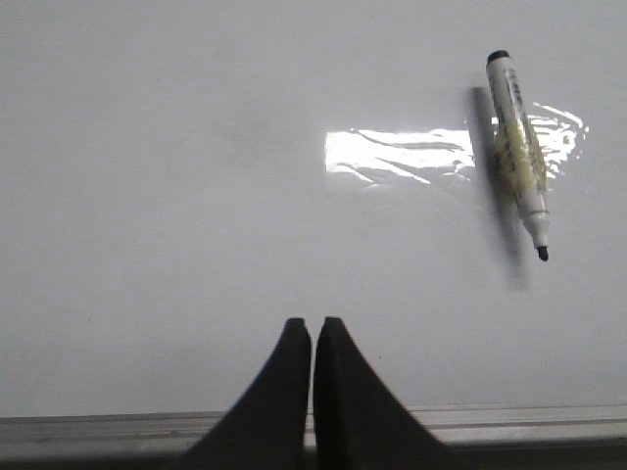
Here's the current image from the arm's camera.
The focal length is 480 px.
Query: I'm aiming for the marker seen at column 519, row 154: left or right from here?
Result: That's right.
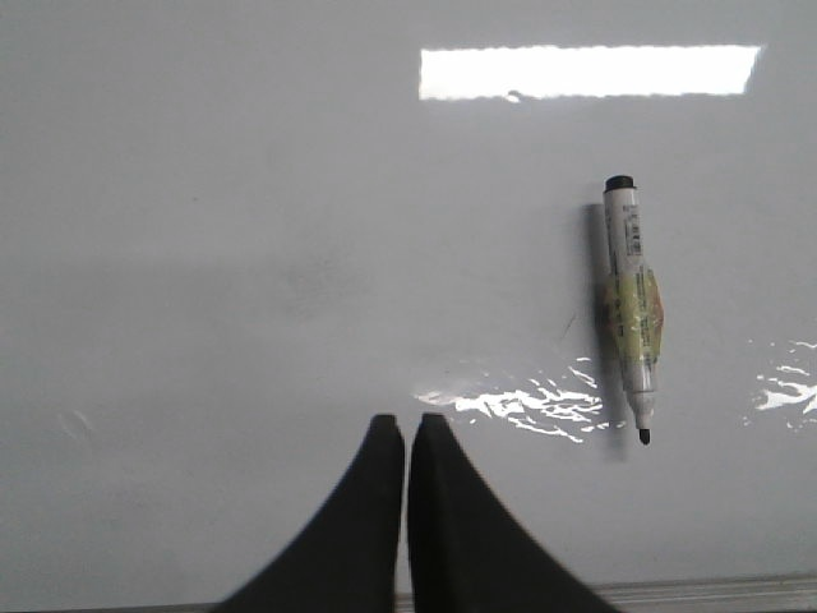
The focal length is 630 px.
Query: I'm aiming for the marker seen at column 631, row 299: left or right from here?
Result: That's right.
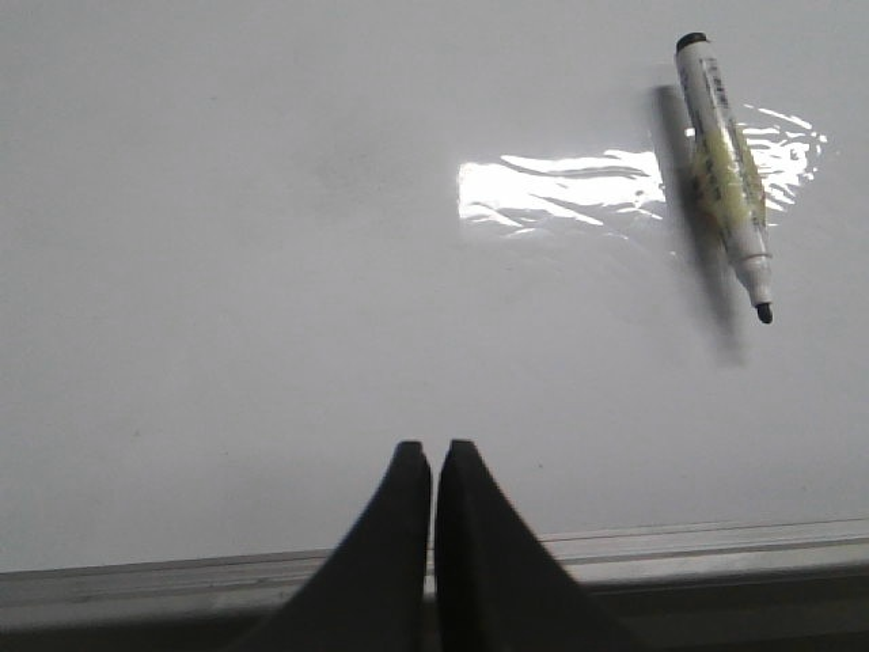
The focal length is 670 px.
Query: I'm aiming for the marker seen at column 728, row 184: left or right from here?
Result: That's right.
